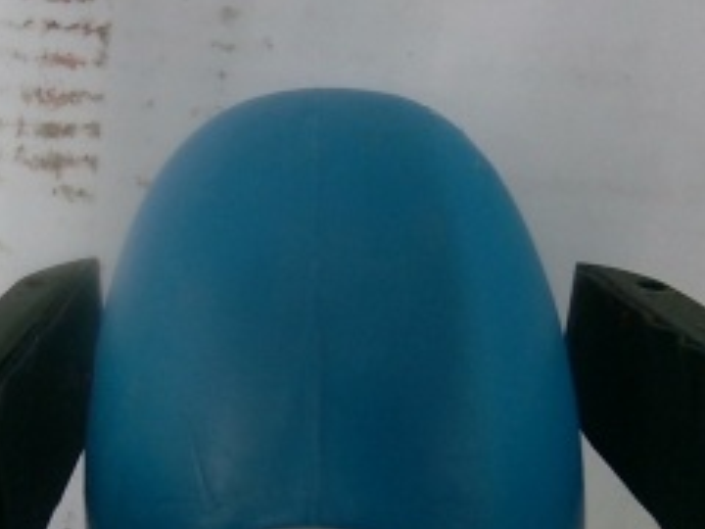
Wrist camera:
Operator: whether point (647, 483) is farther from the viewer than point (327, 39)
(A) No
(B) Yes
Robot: (A)
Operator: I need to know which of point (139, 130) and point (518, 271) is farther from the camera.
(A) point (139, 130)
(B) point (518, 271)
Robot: (A)
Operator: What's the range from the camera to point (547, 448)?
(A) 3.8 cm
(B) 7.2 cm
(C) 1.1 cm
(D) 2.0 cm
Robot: (B)
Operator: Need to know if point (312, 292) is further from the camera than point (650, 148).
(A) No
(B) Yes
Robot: (A)
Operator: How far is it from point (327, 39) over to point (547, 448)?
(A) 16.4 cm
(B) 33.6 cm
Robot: (A)
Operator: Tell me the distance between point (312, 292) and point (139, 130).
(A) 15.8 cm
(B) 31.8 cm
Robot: (A)
